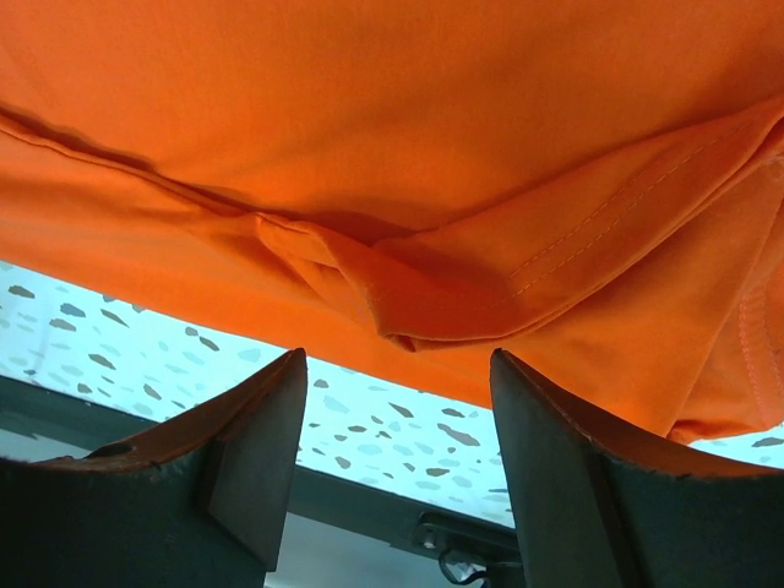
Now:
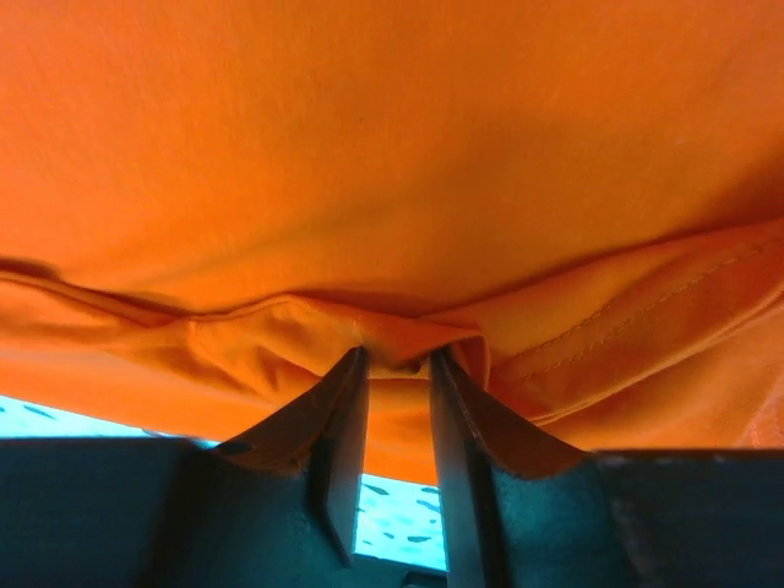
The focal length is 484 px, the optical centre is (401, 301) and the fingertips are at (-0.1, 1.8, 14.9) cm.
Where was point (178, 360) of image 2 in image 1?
[245, 247]
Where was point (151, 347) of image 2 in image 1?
[224, 232]
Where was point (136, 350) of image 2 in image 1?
[212, 234]
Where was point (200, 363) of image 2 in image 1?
[264, 250]
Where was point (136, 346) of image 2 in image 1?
[213, 230]
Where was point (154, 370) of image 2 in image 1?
[226, 253]
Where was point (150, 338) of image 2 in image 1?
[224, 225]
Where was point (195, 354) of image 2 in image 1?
[260, 242]
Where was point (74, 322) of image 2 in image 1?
[164, 207]
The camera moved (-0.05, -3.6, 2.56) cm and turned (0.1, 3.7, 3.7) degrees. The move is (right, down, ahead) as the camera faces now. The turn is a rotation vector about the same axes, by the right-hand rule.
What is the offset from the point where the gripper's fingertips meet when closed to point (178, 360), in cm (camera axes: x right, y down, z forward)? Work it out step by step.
In image 1: (245, 247)
Lens distortion: small
Without the rotation = (245, 247) rotated by (-0.1, -3.7, -3.7) degrees = (207, 258)
Parallax in y = 258 - 360 = -102 px
Pixels from centre = 258 - 301 = -43 px
Depth = (focal length · move down - pixels from centre · move ahead) / parallax = (484 · (-3.6) - (-43) · 2.56) / (-102) = (-1742.4 - (-110.08)) / (-102) = -1632.32 / (-102) = 16.0 cm
Right of the camera = (x - centre x) · depth / focal length = (178 - 401) · 16.0 / 484 = -7.4 cm
Down from the camera = (y - centre y) · depth / focal length = (360 - 301) · 16.0 / 484 = 2.0 cm
Offset = (right, down, depth) - fingertips = (-7.4, 2.0, 16.0) - (-0.1, 1.8, 14.9) = (-7.3, 0.2, 1.1) cm
Between the fingers? no
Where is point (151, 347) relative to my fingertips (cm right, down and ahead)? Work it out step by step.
In image 1: (224, 232)
Lens distortion: small
Without the rotation = (224, 232) rotated by (-0.1, -3.7, -3.7) degrees = (184, 244)
Parallax in y = 244 - 347 = -103 px
Pixels from centre = 244 - 301 = -57 px
Depth = (focal length · move down - pixels from centre · move ahead) / parallax = (484 · (-3.6) - (-57) · 2.56) / (-103) = (-1742.4 - (-145.92)) / (-103) = -1596.48 / (-103) = 15.5 cm
Right of the camera ≈ -8.2 cm
Down from the camera ≈ 1.5 cm
Offset = (right, down, depth) - fingertips = (-8.2, 1.5, 15.5) - (-0.1, 1.8, 14.9) = (-8.1, -0.3, 0.6) cm
Between the fingers? no
